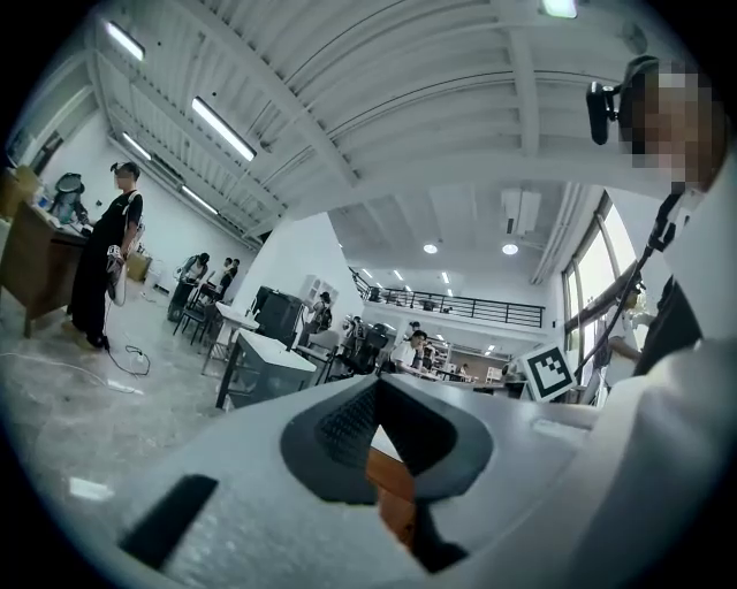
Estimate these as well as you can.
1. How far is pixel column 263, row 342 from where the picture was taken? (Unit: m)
Looks like 1.277 m.
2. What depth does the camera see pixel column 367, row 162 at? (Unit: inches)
The camera is 71.2 in from pixel column 367, row 162.
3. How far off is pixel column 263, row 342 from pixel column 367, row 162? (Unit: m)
Close to 2.215 m.
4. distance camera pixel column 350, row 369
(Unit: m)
Maybe 2.814 m.
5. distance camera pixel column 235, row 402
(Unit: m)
I'd estimate 1.088 m.
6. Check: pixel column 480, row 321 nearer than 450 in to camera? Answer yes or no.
yes
